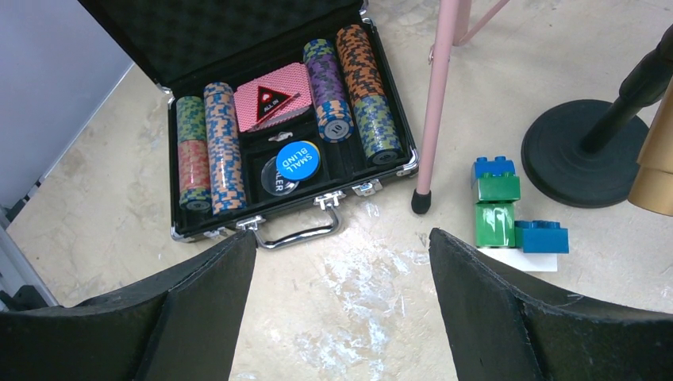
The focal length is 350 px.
Is the gripper going to be short of the pink tripod leg at <444, 32> even after moving 38 centimetres in the direction it points? (yes/no)

no

Ignoring left-right and up-down, how far ahead of the fingers along the tool axis is the handle at <318, 232> (cm)? Leave out the unit.

15.0

How deep is the blue button relative to the fingertips, in the gripper's pointing direction (cm)? Leave out the unit.

22.0

how far left-right is the blue button relative to the hand
Report lengths in cm.

4.9 left

Gripper needs to go left or right to reach the handle at <318, 232>?

left

Which way should the end effector shift to line up with the pink tripod leg at <444, 32>, left or right?

right

